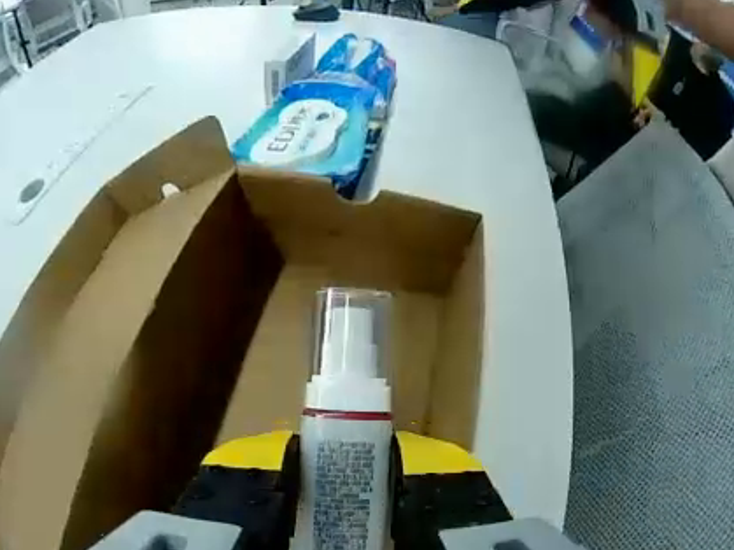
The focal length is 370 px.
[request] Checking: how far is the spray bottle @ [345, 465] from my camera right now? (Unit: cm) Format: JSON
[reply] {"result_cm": 9.8}
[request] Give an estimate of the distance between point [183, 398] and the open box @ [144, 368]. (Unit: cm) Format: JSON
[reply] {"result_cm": 4.2}
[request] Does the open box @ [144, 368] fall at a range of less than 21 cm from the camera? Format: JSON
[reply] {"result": true}
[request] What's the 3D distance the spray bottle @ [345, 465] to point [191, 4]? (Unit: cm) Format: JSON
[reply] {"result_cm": 448.9}
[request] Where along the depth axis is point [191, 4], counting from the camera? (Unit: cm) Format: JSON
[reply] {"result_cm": 287.4}
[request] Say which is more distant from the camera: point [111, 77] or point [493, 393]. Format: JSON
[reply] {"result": "point [111, 77]"}
